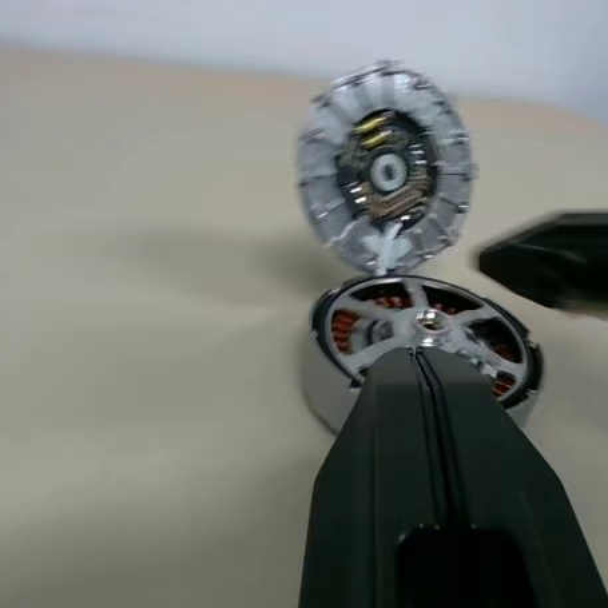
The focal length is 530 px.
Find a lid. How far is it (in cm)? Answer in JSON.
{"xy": [386, 167], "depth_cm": 23.6}
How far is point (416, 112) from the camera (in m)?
0.235
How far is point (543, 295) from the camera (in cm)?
16.7
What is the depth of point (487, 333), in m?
0.216
